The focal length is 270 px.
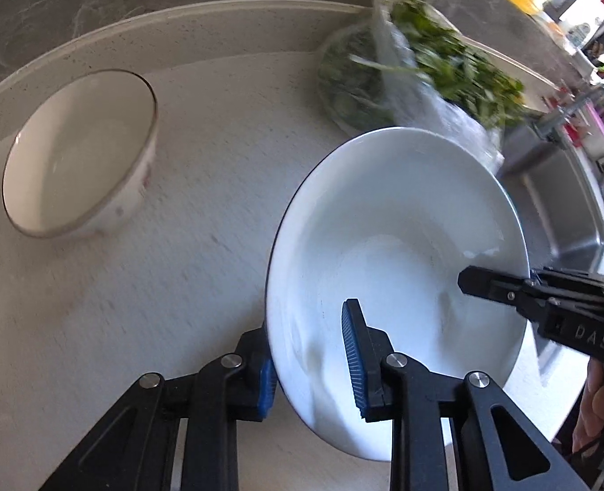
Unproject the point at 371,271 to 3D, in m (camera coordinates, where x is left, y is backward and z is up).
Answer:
(-0.037, -0.145, -0.014)

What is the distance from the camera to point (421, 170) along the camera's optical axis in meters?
0.127

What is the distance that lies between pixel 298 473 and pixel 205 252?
0.561ft

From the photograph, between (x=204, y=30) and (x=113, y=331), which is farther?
(x=204, y=30)

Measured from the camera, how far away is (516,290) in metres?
0.124

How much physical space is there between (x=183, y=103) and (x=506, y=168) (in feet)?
3.443

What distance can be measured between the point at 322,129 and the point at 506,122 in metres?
0.217

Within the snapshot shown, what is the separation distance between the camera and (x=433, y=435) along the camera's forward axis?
1.79 inches

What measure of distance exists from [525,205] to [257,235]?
116.4 centimetres

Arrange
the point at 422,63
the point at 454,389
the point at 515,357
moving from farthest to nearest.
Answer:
the point at 422,63
the point at 515,357
the point at 454,389

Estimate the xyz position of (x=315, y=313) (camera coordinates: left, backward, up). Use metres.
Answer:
(-0.006, -0.122, -0.031)

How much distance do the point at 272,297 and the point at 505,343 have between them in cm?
15.5

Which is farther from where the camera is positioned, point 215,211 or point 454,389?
point 215,211

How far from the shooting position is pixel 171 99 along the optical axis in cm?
19.9

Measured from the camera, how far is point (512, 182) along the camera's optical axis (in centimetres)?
85.5

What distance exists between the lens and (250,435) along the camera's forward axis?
148mm

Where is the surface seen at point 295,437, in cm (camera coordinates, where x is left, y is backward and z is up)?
(0.6, -15.4, -13.1)

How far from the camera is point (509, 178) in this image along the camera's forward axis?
2.799 feet

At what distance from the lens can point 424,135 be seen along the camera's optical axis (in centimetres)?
11.0

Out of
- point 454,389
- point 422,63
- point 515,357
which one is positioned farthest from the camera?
point 422,63

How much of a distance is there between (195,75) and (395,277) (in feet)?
0.815

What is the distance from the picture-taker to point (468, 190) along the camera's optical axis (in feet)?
0.441

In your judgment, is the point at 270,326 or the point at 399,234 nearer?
the point at 270,326
